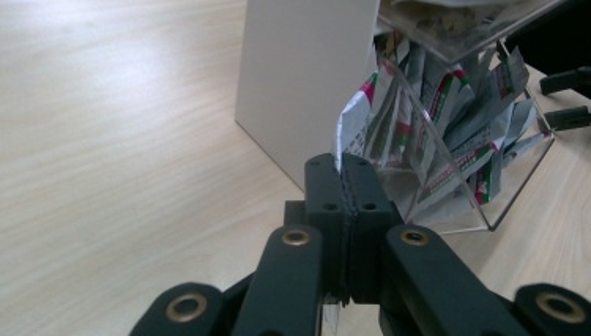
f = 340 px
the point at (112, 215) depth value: 20.6 centimeters
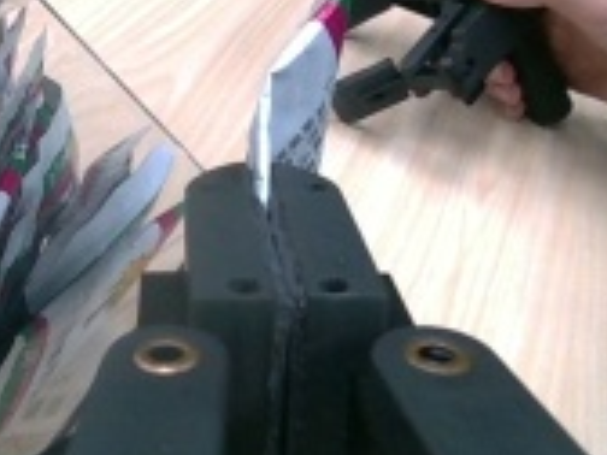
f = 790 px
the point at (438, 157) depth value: 42.1 centimeters
